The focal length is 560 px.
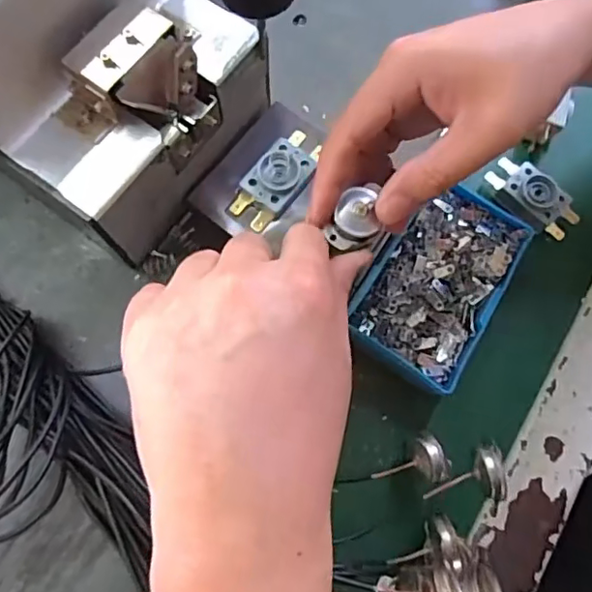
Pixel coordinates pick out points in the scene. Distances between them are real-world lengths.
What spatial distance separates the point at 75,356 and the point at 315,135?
0.176 m

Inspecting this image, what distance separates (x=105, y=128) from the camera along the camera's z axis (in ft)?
0.806

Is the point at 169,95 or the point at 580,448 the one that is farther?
the point at 580,448

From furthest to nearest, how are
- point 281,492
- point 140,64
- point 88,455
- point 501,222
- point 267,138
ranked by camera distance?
point 501,222
point 267,138
point 88,455
point 140,64
point 281,492

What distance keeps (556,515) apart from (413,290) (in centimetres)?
14.0

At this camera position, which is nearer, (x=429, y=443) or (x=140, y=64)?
(x=140, y=64)

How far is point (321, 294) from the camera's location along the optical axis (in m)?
0.206

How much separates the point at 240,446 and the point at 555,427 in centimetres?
22.4

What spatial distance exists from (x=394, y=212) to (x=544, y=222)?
0.498 ft

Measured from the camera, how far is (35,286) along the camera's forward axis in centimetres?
31.4

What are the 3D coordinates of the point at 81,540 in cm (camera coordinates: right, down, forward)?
(-10.4, 11.5, 29.1)

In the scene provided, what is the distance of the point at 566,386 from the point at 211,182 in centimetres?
23.6

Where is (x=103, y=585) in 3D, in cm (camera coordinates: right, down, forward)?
(-9.0, 13.3, 28.6)

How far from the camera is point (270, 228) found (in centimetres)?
29.7

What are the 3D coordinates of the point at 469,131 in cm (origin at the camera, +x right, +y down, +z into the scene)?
(7.0, -6.7, 22.0)

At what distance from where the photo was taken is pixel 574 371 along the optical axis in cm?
34.3

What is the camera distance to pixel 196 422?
186 mm

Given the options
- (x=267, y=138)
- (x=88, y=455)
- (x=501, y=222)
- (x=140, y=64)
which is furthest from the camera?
(x=501, y=222)

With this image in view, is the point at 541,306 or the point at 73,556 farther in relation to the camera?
the point at 541,306

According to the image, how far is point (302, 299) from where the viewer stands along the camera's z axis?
0.660 ft

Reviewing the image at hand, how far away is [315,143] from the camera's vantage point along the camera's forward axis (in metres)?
0.307

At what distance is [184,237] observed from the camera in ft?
1.037
